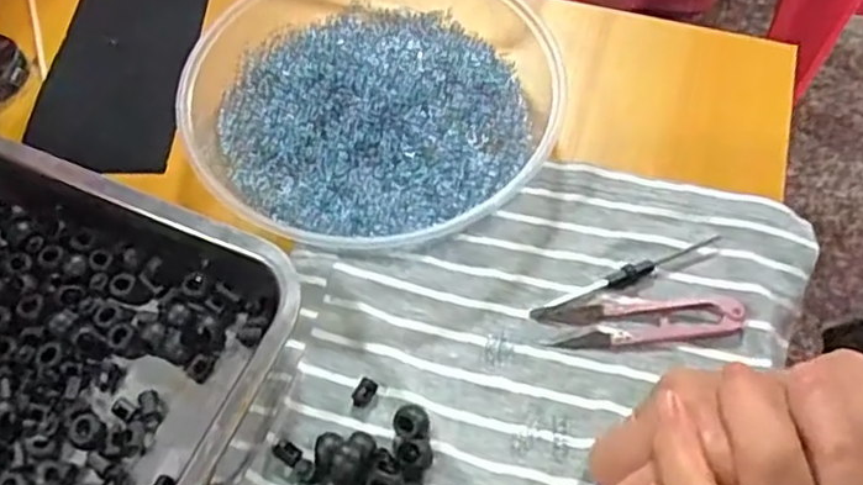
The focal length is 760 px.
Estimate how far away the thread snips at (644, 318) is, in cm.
39.6
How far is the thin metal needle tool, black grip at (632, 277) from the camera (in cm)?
41.1
